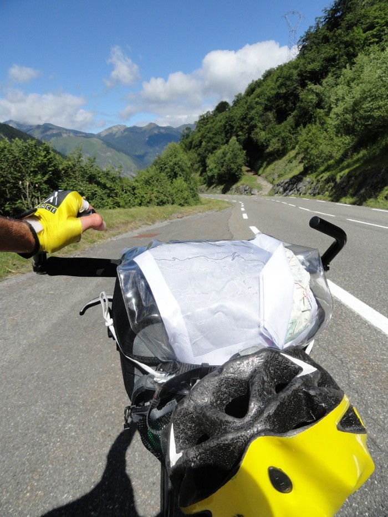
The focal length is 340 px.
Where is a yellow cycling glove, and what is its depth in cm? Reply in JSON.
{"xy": [56, 221], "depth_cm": 48.5}
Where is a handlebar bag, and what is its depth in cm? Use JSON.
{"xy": [217, 298], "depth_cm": 44.7}
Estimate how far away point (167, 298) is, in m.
0.439
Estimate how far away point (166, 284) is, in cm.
45.3
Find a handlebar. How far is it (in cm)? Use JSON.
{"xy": [112, 264], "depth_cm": 58.9}
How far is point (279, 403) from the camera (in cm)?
31.0
